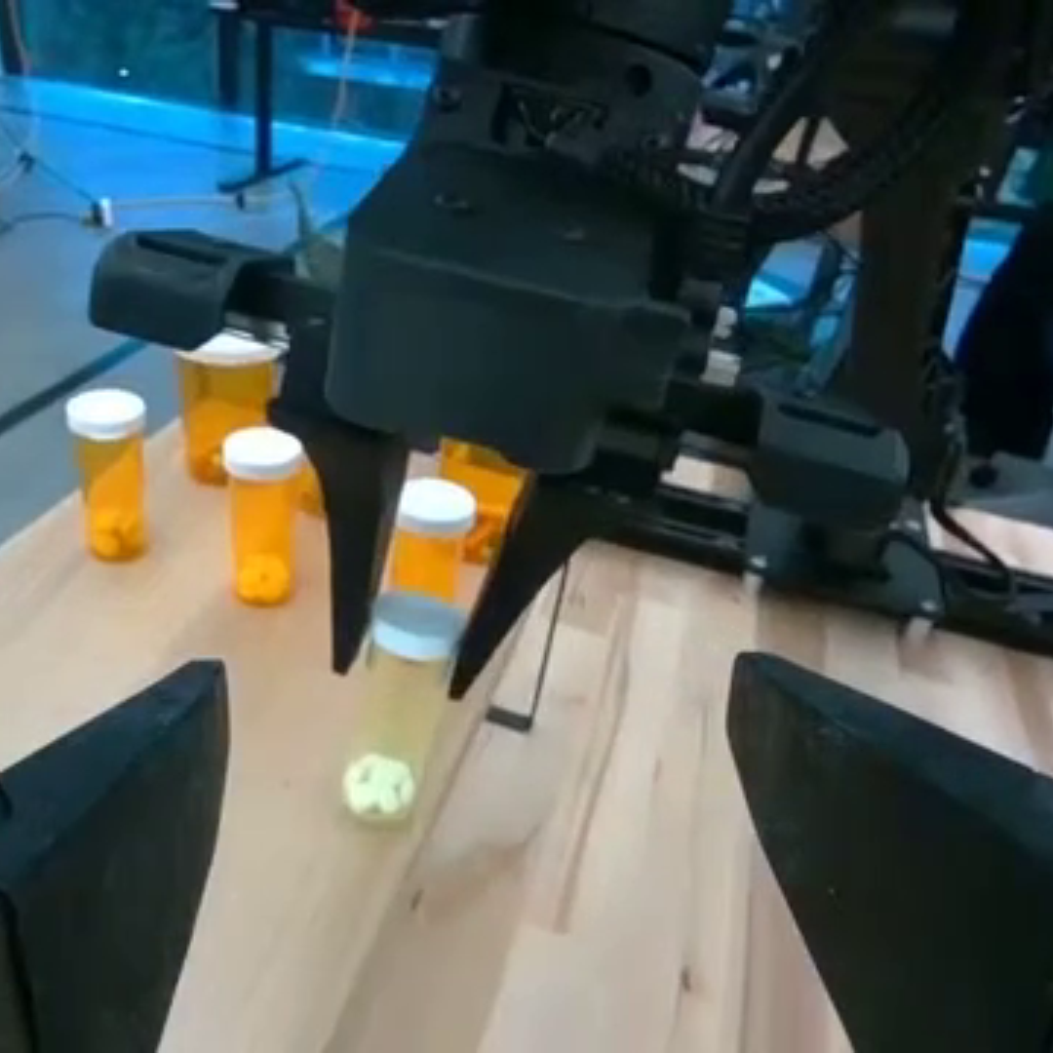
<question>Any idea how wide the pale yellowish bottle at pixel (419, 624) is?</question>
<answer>2.3 centimeters.</answer>
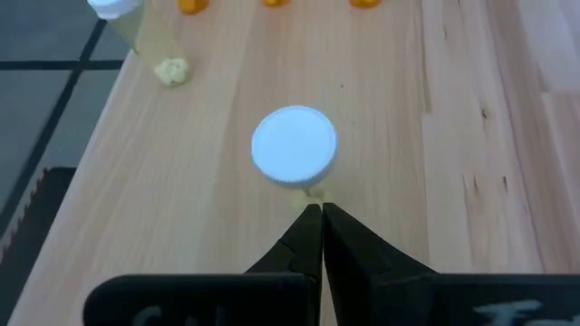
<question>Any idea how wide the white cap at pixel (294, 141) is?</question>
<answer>2.6 centimeters.</answer>
